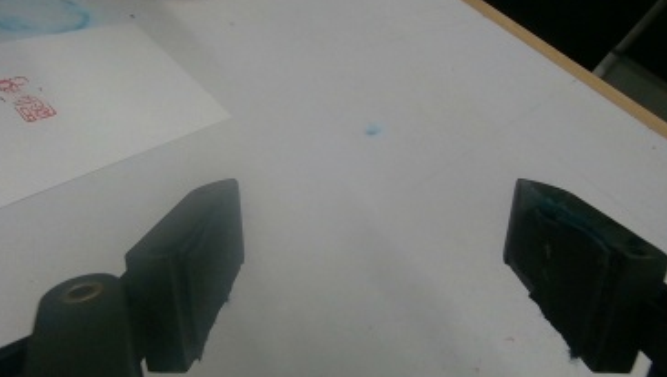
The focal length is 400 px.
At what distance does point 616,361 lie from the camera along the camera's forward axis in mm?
71

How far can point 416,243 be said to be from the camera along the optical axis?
0.20 m

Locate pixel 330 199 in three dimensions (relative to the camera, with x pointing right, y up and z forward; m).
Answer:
(-0.001, -0.006, 0.204)

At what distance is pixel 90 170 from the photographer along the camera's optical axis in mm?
179

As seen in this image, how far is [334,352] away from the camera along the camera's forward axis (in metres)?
0.15

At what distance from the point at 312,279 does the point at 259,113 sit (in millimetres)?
107

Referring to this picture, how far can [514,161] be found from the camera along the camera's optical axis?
0.883 ft

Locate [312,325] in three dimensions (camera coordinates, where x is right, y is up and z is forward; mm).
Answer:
(-8, -55, 159)

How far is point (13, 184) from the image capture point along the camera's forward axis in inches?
6.48

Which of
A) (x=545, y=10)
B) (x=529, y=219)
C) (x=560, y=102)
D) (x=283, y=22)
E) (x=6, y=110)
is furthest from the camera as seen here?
(x=545, y=10)

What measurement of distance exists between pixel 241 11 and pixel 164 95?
116 millimetres

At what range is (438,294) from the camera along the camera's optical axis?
0.604ft

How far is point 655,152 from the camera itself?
333mm

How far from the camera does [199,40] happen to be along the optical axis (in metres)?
0.26

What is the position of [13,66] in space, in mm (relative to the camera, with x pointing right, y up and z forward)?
(-163, 62, 206)

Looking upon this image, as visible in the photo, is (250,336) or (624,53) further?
(624,53)

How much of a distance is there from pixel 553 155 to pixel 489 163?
0.06 m

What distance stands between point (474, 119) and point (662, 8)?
57.99 inches

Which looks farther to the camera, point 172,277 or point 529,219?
point 529,219

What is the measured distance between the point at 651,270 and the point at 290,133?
0.19 meters

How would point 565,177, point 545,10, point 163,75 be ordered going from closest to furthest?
point 163,75 → point 565,177 → point 545,10

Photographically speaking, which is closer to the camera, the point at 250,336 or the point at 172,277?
the point at 172,277

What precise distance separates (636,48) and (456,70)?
1.46m
